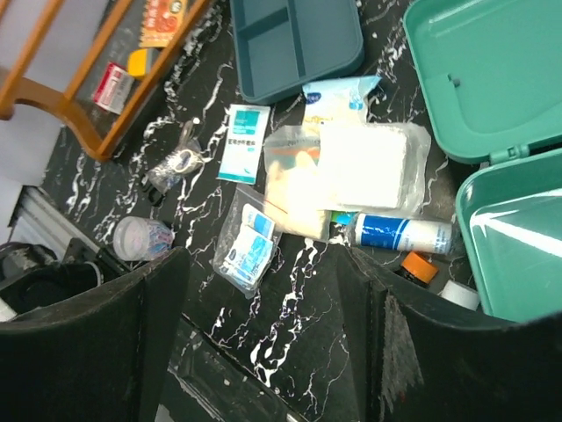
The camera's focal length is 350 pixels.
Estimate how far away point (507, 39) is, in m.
0.241
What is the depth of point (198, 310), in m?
0.457
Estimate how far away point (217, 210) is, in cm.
46.0
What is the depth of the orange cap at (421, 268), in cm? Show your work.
Physical span ≈ 2.9 cm
Opposite edges: (405, 257), (433, 277)
Span in the image = √((433 − 405)² + (277 − 257)²) = 34 px
Depth = focal length × physical span ÷ span in the image = 350 × 2.9 ÷ 34 = 29.9 cm
